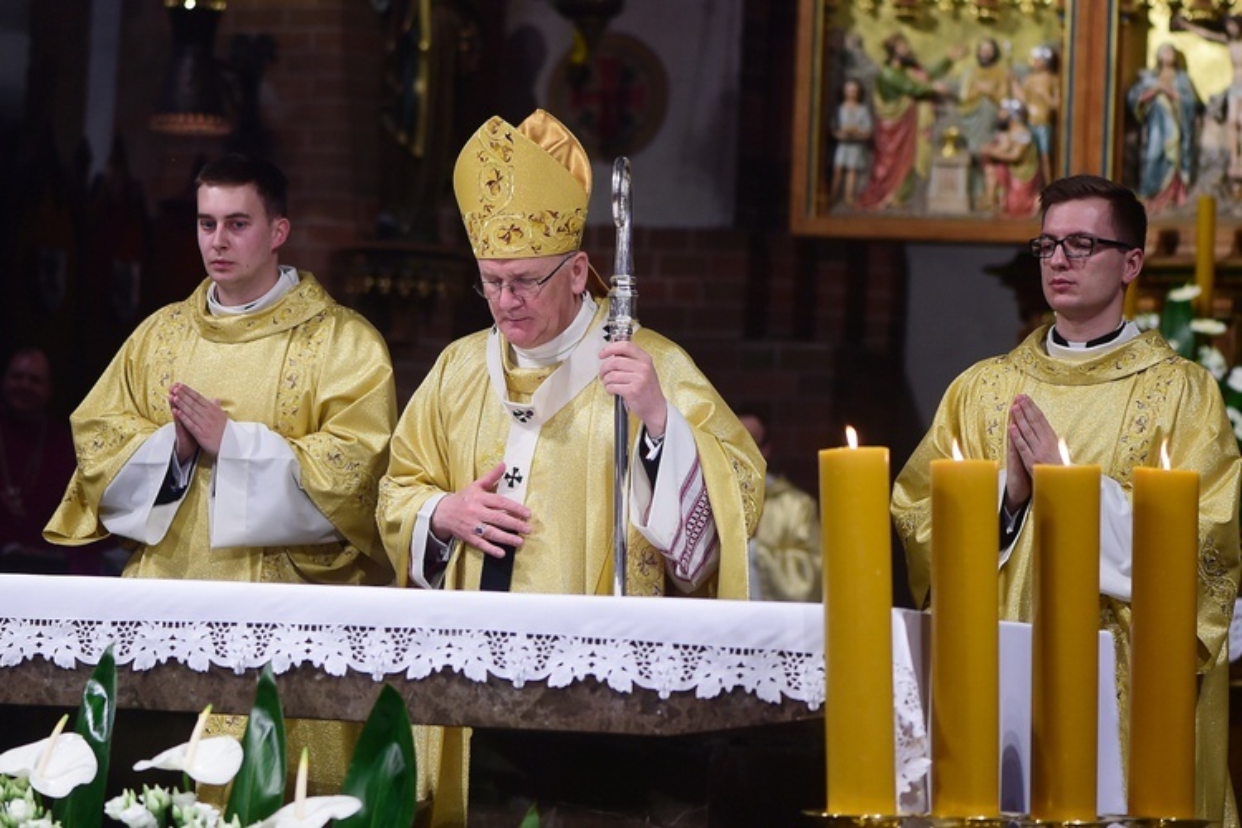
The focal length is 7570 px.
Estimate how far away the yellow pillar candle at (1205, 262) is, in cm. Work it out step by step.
Edge pixels: (1206, 194), (1204, 316)
Physical size ≈ 22.2 cm
Size in the image = √((1206 - 1204)² + (316 - 194)²) = 122 px
Distance = focal length × physical size / size in the image = 7570 × 22.2 / 122 = 1377.5 cm
